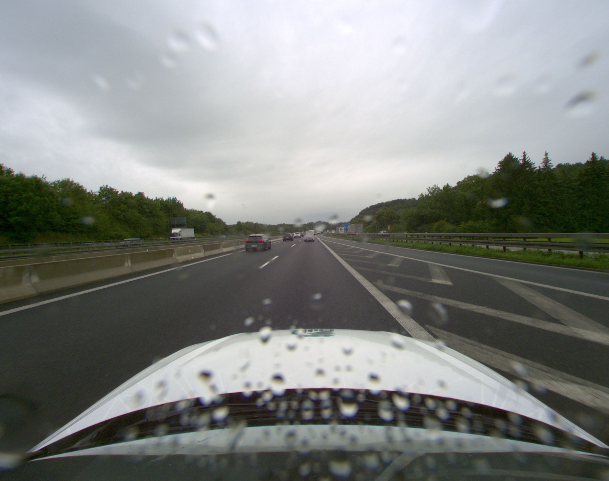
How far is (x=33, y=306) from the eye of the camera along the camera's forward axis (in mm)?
5848

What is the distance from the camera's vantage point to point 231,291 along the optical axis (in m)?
6.95

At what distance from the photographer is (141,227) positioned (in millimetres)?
68067

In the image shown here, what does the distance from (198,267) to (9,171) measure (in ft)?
183

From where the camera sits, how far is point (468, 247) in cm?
1927

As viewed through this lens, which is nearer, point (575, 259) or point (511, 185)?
point (575, 259)

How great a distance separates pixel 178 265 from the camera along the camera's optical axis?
13150mm

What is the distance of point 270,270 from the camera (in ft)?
35.1

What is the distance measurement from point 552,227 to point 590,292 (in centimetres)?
6571

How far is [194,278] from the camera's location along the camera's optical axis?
9005 millimetres

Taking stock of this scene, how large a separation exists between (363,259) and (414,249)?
31.2 feet

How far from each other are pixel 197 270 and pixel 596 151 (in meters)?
77.1

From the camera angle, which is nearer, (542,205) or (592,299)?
(592,299)

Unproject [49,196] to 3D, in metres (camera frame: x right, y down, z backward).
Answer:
(-39.31, -6.80, -40.55)

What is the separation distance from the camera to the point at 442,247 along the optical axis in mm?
19031

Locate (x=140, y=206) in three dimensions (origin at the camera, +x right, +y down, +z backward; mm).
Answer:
(-45483, -9458, -72310)

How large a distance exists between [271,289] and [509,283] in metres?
6.59

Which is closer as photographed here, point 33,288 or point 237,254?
point 33,288

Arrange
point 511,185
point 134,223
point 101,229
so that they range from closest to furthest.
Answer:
point 101,229, point 511,185, point 134,223

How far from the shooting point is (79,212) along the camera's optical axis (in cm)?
5031

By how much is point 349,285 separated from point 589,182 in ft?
238

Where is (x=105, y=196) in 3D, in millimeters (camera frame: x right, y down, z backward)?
(-48607, -10735, -63917)

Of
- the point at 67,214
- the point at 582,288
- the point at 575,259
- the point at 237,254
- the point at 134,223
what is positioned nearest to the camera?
the point at 582,288
